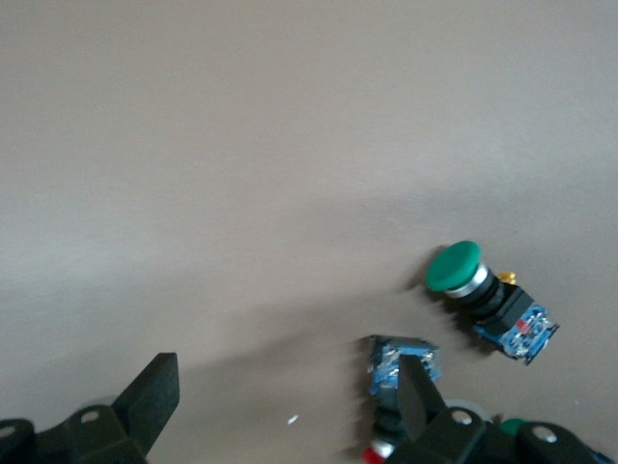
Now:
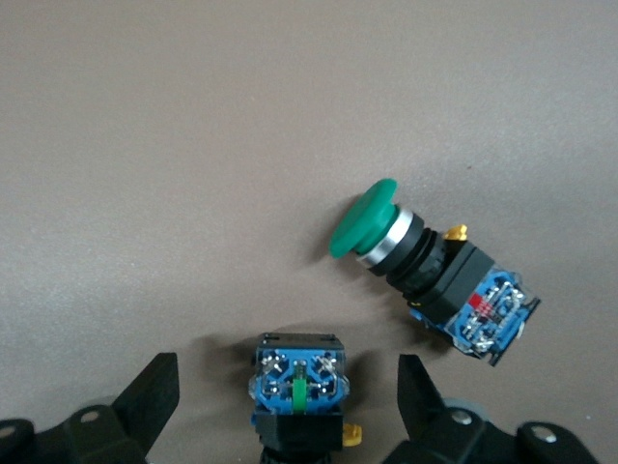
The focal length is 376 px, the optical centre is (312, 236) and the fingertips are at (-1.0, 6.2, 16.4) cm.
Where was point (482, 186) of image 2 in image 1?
[522, 245]
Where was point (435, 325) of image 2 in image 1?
[490, 337]
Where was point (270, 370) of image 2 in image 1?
[393, 360]
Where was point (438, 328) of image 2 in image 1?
[493, 339]
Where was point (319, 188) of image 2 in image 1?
[414, 241]
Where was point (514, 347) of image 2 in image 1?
[540, 354]
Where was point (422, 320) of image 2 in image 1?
[481, 333]
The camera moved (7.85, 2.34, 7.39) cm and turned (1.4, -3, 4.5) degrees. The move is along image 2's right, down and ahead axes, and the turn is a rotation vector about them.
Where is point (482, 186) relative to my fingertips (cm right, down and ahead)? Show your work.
Match in image 1: (522, 245)
Lens distortion: small
With the camera's turn undone = (522, 245) rotated by (-1.4, 3, -4.5) degrees = (549, 237)
Shift in x = 549 − 482 = 67 px
Pixels from centre = 549 − 312 = 237 px
Depth = (focal length × move right − pixels from centre × move ahead) ÷ shift = (376 × 7.85 − 237 × 7.39) ÷ 67 = (2951.6 − 1751.43) ÷ 67 = 1200.17 ÷ 67 = 17.9 cm
Right of the camera = (x − centre x) × depth ÷ focal length = (482 − 312) × 17.9 ÷ 376 = 8.1 cm
Down from the camera = (y − centre y) × depth ÷ focal length = (186 − 236) × 17.9 ÷ 376 = -2.4 cm
From the fingertips = (right, down, depth) − fingertips = (8.1, -2.4, 17.9) − (-1.0, 6.2, 16.4) = (9.1, -8.6, 1.5) cm
Between the fingers? no
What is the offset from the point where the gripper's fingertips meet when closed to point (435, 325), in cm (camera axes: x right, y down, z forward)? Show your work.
Match in image 1: (490, 337)
Lens distortion: small
With the camera's turn undone = (490, 337) rotated by (-1.4, 3, -4.5) degrees = (524, 334)
Shift in x = 524 − 435 = 89 px
Pixels from centre = 524 − 312 = 212 px
Depth = (focal length × move right − pixels from centre × move ahead) ÷ shift = (376 × 7.85 − 212 × 7.39) ÷ 89 = (2951.6 − 1566.68) ÷ 89 = 1384.92 ÷ 89 = 15.6 cm
Right of the camera = (x − centre x) × depth ÷ focal length = (435 − 312) × 15.6 ÷ 376 = 5.1 cm
Down from the camera = (y − centre y) × depth ÷ focal length = (325 − 236) × 15.6 ÷ 376 = 3.7 cm
From the fingertips = (right, down, depth) − fingertips = (5.1, 3.7, 15.6) − (-1.0, 6.2, 16.4) = (6.1, -2.5, -0.8) cm
Between the fingers? no
